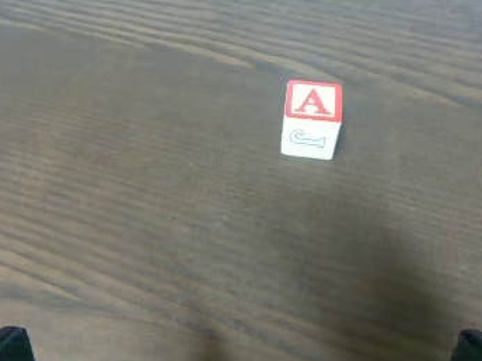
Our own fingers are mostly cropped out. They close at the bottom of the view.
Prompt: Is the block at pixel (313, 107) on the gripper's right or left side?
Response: right

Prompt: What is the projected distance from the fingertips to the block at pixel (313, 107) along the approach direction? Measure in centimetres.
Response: about 16.5 cm

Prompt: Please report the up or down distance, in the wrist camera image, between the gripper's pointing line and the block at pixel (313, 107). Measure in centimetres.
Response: up by 0.7 cm

